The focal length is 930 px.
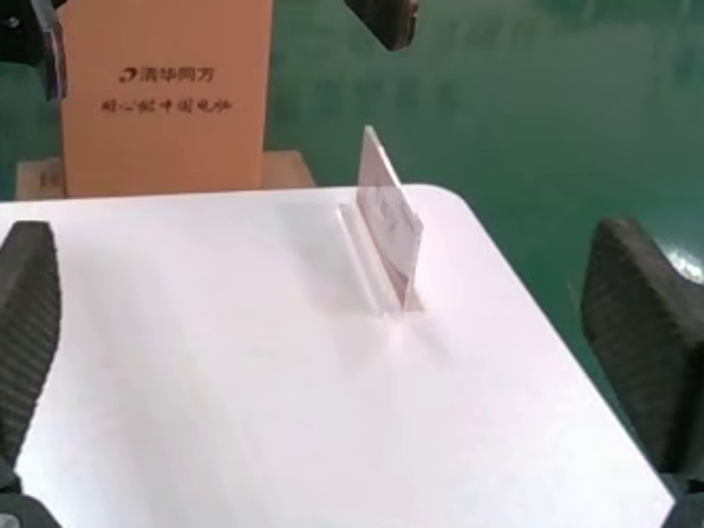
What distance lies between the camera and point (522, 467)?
722 mm

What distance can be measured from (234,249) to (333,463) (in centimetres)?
28.6

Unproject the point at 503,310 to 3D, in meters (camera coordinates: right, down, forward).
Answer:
(0.137, 0.042, 0.874)

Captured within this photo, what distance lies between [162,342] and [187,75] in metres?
0.894

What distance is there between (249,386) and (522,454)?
223 mm

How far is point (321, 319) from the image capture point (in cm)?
84.6

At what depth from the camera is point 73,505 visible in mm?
664

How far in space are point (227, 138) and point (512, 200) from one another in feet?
2.643

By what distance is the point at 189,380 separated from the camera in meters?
0.771

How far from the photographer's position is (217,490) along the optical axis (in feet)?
2.243

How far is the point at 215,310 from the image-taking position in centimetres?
84.5

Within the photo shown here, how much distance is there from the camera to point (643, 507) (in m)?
0.700

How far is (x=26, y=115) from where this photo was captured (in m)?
2.123

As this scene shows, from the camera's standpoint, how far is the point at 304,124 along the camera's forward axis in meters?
2.452

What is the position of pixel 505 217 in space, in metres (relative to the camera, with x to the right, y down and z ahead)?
(0.344, -0.109, 2.146)

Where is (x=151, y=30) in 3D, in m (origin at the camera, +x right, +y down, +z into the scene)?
(-0.342, -0.397, 1.531)
